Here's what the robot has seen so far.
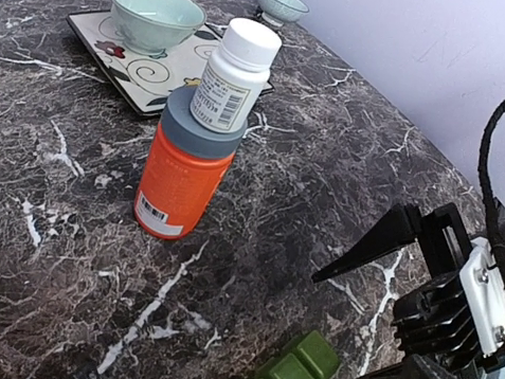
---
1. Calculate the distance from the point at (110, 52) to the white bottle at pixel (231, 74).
About 10.6 in
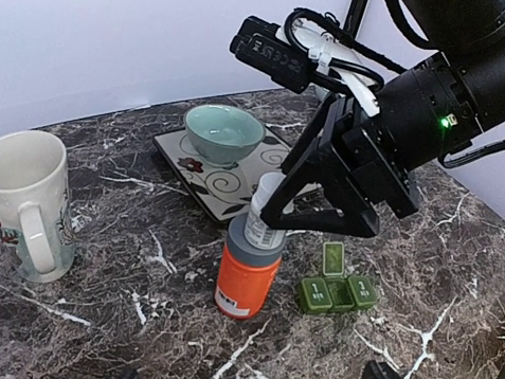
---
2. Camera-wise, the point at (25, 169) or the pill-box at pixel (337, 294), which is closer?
The point at (25, 169)
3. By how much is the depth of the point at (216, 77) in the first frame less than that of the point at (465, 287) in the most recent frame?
11.1 in
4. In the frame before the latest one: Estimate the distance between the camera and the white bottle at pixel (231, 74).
About 6.8 in
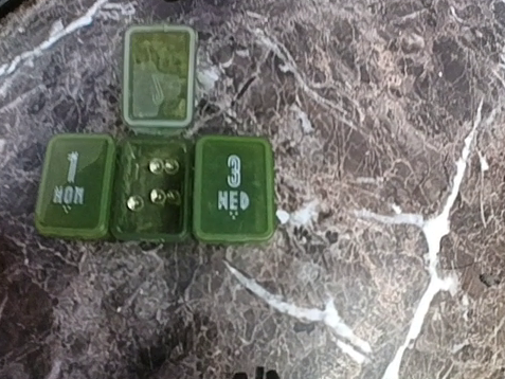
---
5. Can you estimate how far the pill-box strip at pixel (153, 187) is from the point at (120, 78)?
About 2.7 in
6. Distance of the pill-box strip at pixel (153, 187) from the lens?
About 5.1 in
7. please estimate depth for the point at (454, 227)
About 6.3 in
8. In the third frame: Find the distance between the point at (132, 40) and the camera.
About 4.9 in
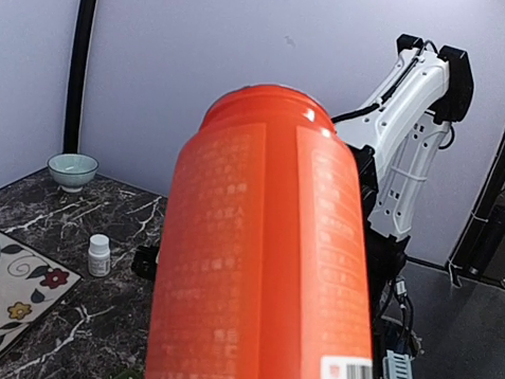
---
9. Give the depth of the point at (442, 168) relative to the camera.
About 28.2 in
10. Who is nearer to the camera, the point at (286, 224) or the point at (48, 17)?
The point at (286, 224)
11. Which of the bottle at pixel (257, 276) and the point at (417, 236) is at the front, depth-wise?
The bottle at pixel (257, 276)
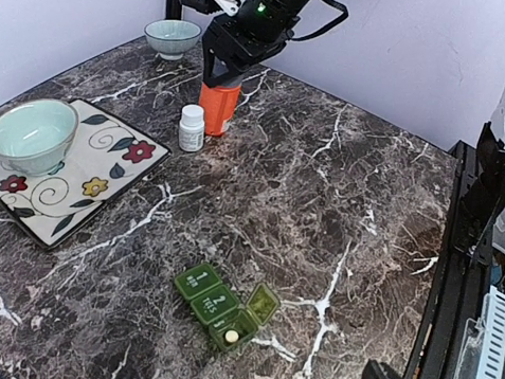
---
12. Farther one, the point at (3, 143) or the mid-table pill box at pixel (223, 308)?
The point at (3, 143)
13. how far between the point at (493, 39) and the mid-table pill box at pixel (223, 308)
About 24.5 in
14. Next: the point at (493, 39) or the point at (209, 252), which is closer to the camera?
The point at (209, 252)
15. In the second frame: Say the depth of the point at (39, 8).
About 17.7 in
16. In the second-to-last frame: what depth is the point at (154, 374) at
About 2.5 in
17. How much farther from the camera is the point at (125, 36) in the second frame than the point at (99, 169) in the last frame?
5.5 in
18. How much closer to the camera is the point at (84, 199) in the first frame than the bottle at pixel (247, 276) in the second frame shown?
2.2 in
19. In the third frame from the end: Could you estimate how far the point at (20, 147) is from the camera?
About 5.8 in
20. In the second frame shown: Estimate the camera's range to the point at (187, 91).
About 28.8 in
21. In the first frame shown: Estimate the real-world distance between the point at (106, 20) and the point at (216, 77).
About 13.0 in
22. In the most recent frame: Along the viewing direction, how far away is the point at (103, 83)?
About 23.3 in
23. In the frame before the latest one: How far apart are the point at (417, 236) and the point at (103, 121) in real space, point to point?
About 32.5 in
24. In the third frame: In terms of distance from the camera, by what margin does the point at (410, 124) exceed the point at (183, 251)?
About 1.4 in
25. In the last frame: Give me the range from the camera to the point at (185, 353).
About 12.0 in
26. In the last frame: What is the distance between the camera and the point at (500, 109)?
About 15.2 in
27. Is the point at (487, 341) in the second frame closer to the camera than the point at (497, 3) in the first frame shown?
Yes
